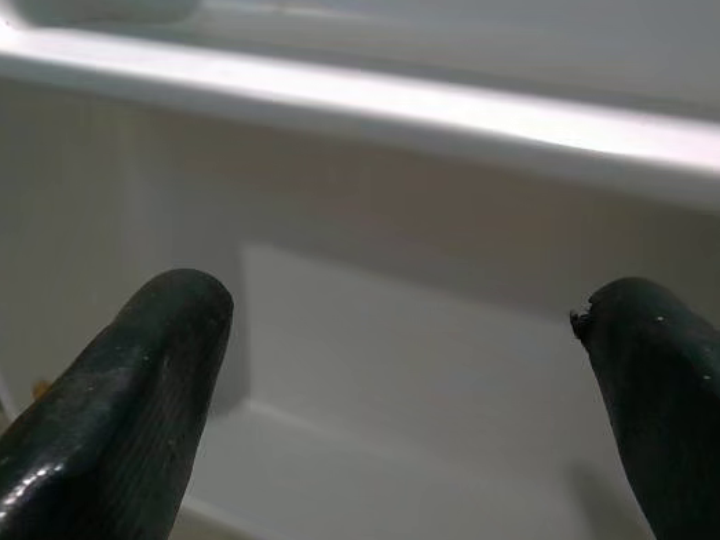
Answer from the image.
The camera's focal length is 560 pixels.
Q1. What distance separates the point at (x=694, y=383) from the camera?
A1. 0.068 m.

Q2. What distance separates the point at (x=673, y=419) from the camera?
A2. 0.072 m.

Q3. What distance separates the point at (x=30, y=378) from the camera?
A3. 0.235 m.

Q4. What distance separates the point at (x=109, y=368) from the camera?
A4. 0.065 m.

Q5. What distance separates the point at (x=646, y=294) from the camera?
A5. 0.084 m.

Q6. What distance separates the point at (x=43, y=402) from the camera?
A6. 0.061 m.

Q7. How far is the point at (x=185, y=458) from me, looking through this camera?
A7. 0.077 m.

